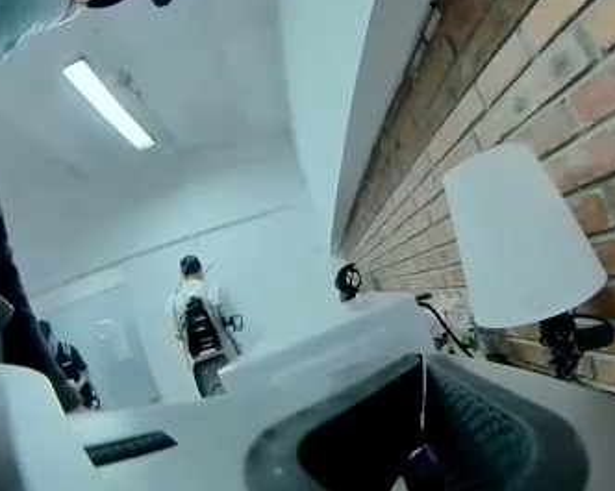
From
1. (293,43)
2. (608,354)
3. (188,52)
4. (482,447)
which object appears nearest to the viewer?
(482,447)

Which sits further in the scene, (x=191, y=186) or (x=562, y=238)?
(x=191, y=186)

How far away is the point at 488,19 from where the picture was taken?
26.4 cm

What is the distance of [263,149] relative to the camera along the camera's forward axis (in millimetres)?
3508

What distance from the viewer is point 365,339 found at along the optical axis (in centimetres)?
38.9

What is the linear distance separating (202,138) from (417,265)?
3148 mm

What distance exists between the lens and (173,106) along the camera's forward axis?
265.2 centimetres

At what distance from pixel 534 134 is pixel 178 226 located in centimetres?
360.5

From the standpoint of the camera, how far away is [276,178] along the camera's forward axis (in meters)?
3.45

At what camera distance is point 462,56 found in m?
0.35

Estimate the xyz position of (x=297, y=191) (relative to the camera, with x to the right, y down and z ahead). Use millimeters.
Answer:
(-133, -632, 3414)

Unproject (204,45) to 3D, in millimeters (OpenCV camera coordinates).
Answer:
(-924, -1509, 2017)

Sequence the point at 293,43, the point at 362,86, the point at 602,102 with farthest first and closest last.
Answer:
the point at 293,43
the point at 362,86
the point at 602,102

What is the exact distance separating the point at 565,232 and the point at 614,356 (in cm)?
23.8

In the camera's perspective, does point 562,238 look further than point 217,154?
No

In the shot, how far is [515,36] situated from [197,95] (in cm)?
292.0

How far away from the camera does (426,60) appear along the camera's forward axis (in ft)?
1.49

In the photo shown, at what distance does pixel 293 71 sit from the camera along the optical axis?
1.52m

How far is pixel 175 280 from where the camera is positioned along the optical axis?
130.50 inches

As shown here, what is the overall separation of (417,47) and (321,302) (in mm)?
2963

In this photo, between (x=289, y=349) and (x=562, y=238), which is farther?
(x=289, y=349)

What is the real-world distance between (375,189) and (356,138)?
0.39 meters

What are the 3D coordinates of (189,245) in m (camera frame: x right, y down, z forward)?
(-1.344, 0.011, 3.367)
